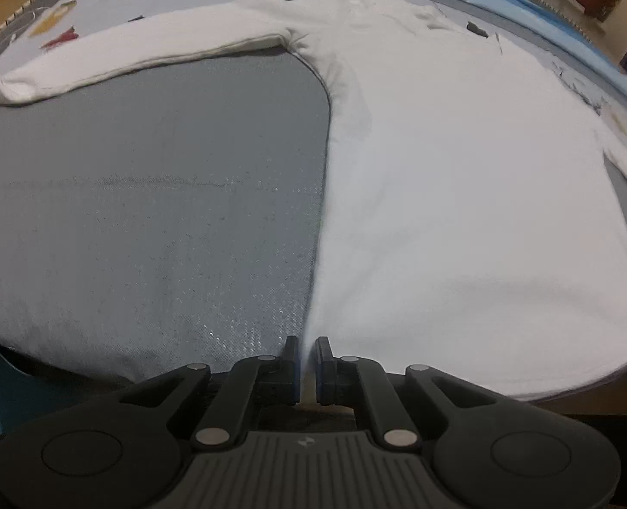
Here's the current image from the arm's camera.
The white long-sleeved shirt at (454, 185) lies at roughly 25 centimetres from the camera.
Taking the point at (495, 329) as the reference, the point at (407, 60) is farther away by 12 centimetres.
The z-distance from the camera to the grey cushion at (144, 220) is 20 centimetres.
